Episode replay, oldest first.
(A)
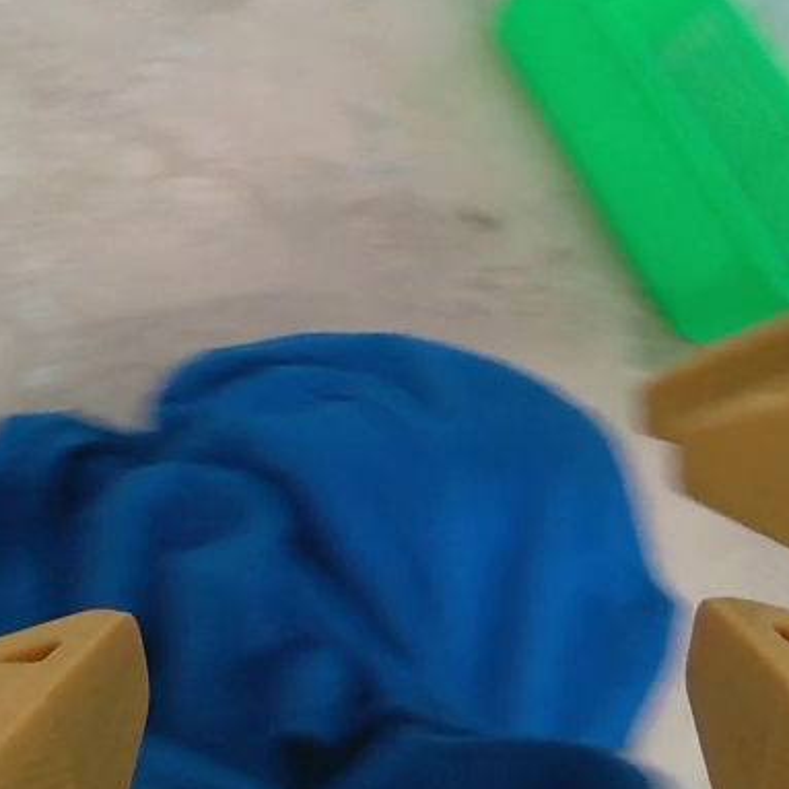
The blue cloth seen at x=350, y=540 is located ten centimetres from the end effector's fingertips.
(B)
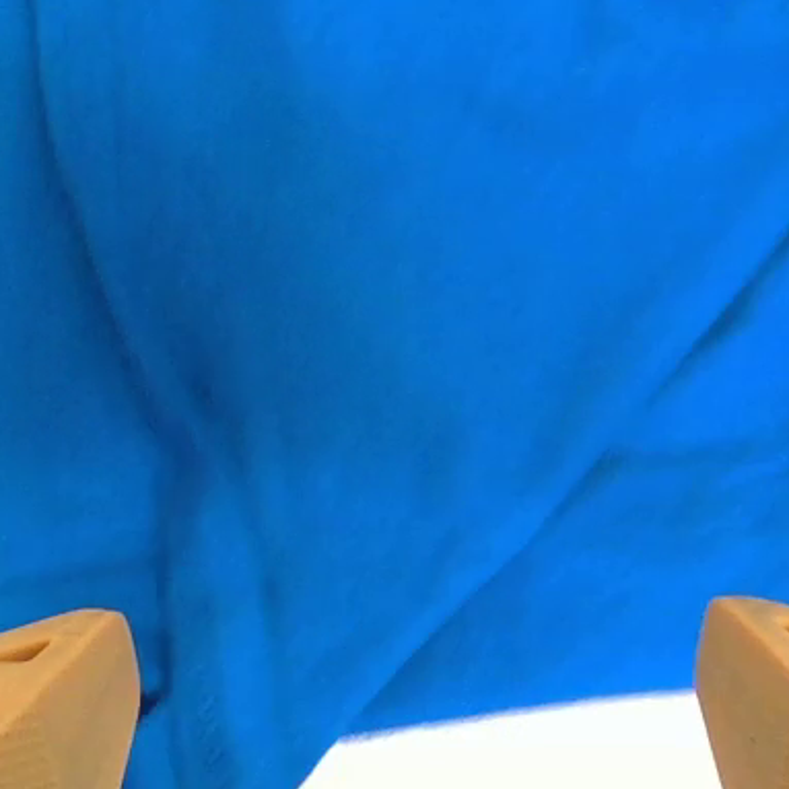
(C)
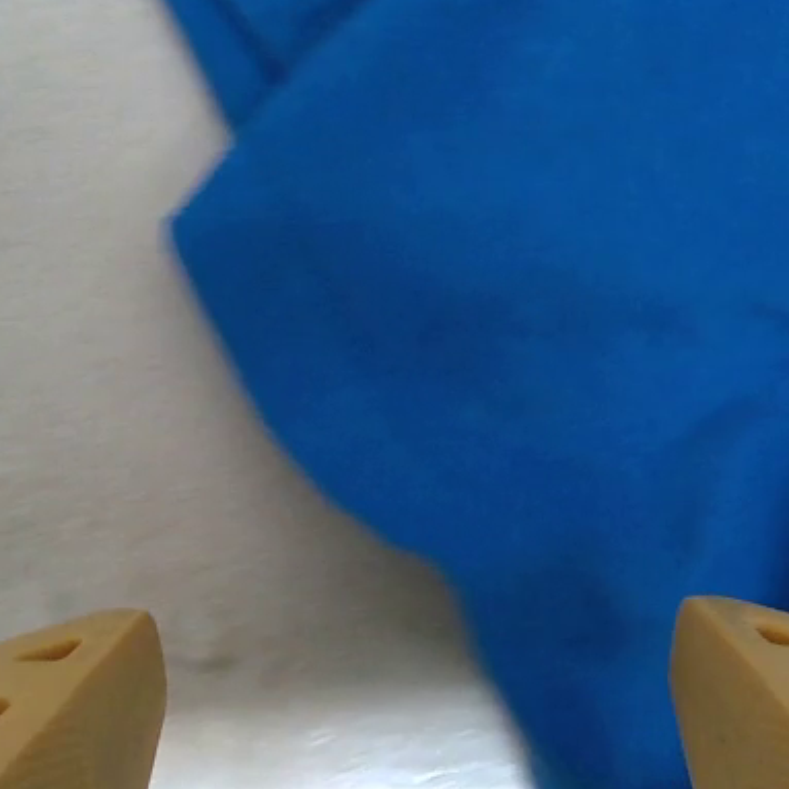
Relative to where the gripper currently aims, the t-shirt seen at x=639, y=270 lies four centimetres to the right and two centimetres up.
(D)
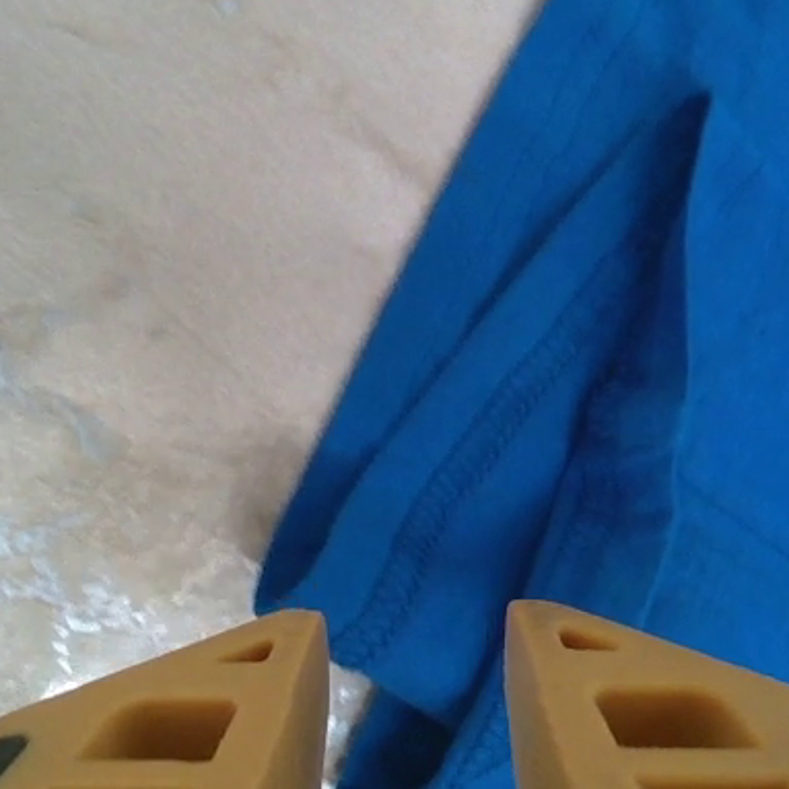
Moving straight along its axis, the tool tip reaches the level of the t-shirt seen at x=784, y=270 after nine centimetres.
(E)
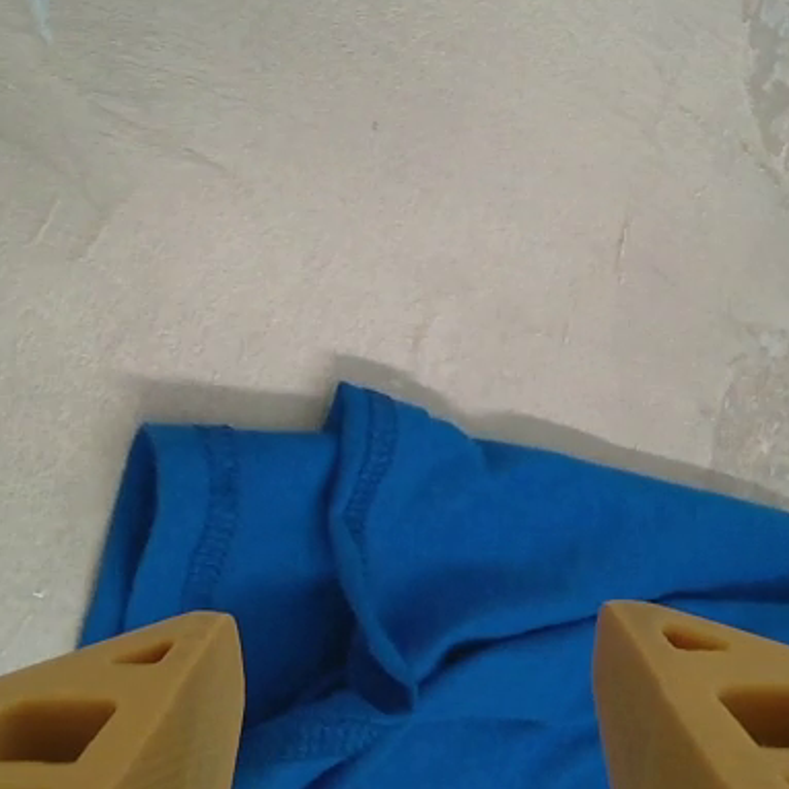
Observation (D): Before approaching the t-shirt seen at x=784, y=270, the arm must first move eight centimetres to the right and one centimetre up.
